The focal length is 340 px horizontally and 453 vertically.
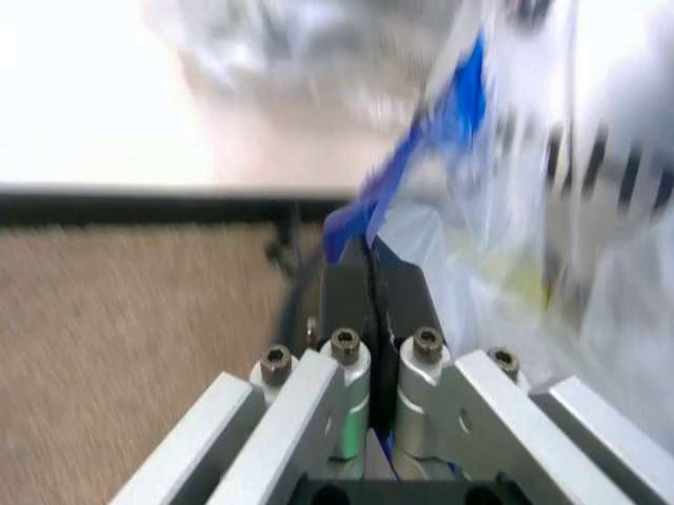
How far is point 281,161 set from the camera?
1.426ft

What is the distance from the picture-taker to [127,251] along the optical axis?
0.427 meters

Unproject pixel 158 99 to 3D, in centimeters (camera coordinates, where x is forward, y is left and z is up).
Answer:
(35.0, 18.2, 12.0)

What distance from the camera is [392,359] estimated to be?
9.3 centimetres

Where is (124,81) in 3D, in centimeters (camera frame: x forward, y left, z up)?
(33.2, 20.6, 12.7)

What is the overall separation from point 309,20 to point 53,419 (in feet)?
1.239

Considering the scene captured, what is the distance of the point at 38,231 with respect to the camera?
1.341 ft

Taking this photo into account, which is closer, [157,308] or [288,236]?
[157,308]

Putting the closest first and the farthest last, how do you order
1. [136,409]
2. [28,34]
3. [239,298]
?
[28,34]
[136,409]
[239,298]

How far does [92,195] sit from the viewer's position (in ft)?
1.321

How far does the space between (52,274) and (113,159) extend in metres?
0.126

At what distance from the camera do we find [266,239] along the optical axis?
1.624 feet

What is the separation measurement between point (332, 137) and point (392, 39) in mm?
137

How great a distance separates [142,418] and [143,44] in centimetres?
28.1

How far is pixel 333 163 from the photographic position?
45.5 centimetres

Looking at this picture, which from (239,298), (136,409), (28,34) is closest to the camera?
(28,34)

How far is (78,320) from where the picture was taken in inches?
14.94

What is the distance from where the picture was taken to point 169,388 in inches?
14.84

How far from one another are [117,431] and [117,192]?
206mm

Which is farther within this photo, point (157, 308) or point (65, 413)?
point (157, 308)

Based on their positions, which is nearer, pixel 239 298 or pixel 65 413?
pixel 65 413

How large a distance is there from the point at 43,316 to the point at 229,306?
7.72 inches

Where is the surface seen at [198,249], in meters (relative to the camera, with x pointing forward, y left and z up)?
(0.456, 0.183, 0.005)
